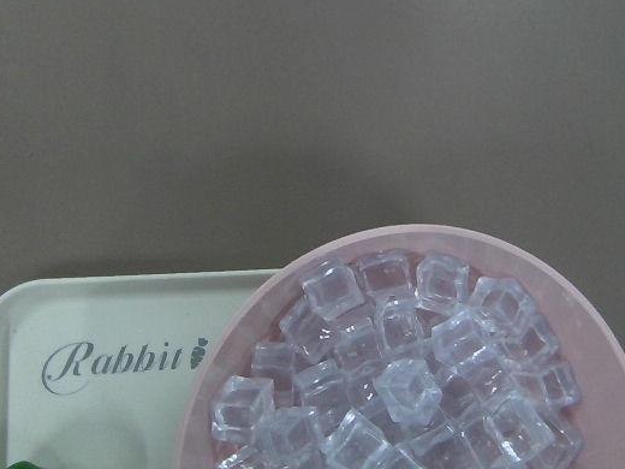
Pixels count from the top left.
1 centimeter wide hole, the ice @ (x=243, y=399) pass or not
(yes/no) No.
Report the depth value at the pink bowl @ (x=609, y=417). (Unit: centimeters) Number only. 25.7
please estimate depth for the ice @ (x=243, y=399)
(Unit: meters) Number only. 0.251
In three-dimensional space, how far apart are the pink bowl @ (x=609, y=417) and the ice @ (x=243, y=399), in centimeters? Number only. 16.8
